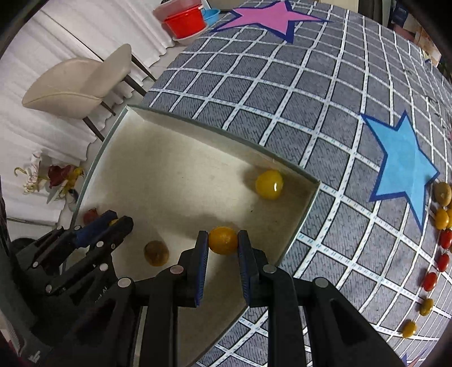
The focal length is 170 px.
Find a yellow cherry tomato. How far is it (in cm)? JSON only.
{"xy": [269, 184], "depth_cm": 11.8}
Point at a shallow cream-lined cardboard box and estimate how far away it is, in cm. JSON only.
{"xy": [162, 170], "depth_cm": 16.8}
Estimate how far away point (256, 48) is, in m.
0.171
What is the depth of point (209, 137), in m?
0.142
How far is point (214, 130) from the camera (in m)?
0.125
